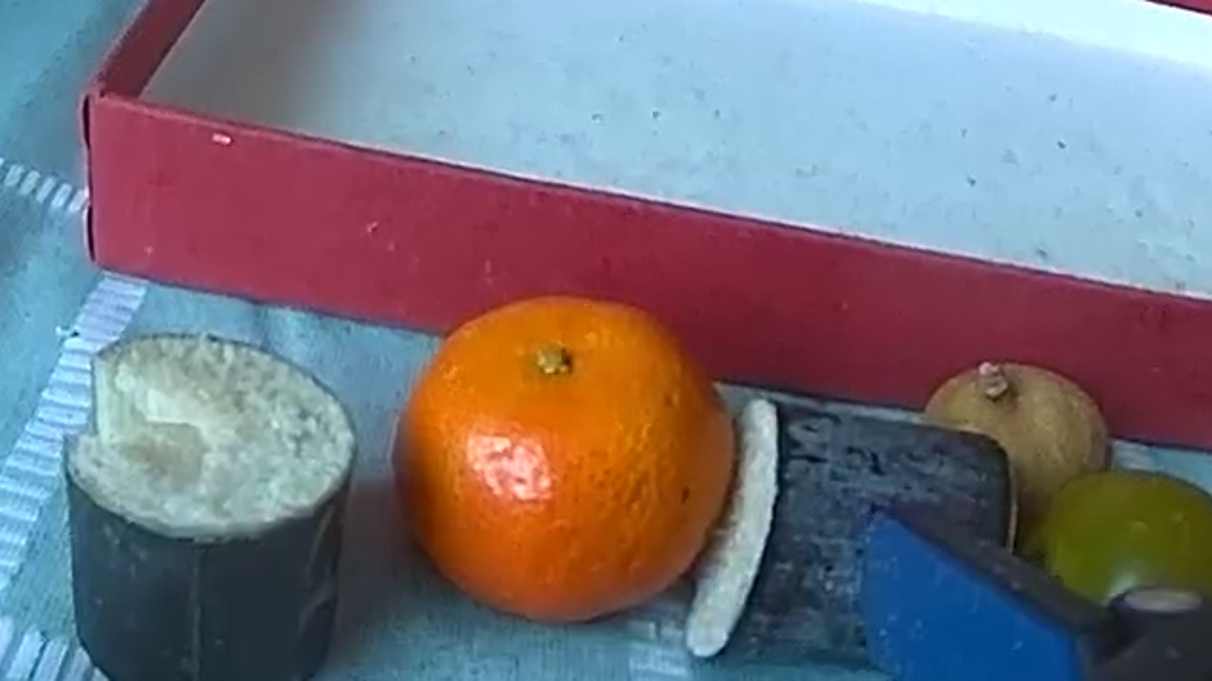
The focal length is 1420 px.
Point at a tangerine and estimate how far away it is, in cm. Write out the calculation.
Position in the image: (560, 438)
Edges: (396, 434), (729, 485)
Span in the image = √((729 − 396)² + (485 − 434)²) = 337 px
True span ≈ 4.3 cm
Distance from the camera = focal length × true span / span in the image = 1420 × 4.3 / 337 = 18.1 cm
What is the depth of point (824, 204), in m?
0.28
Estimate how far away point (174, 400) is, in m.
0.17
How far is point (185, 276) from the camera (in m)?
0.24
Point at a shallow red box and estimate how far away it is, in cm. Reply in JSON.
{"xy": [878, 137], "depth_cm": 31.2}
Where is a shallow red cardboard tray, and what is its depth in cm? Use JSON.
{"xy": [202, 196], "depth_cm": 22.6}
